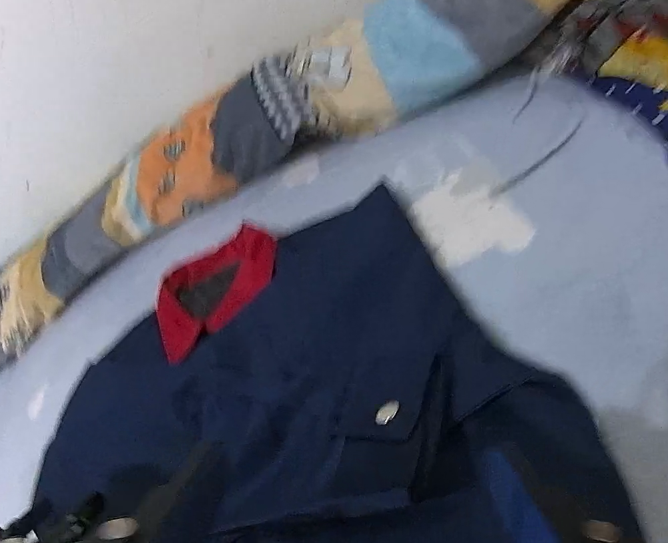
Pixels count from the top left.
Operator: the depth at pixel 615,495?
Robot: ~14.1 cm
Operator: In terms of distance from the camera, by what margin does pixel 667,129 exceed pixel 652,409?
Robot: ~12.2 cm
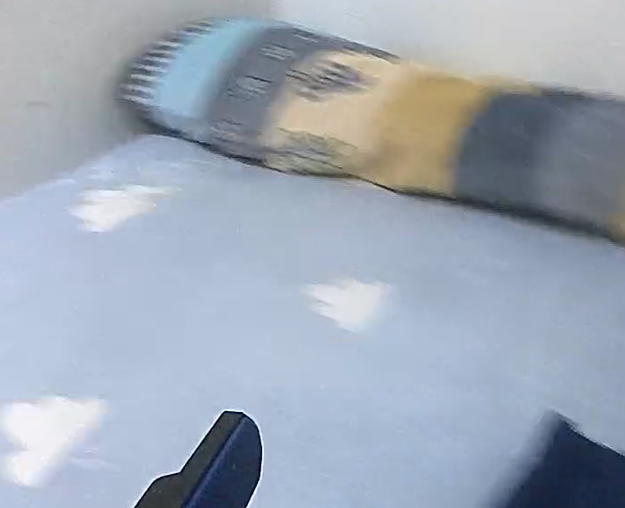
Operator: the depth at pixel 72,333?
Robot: ~47.5 cm
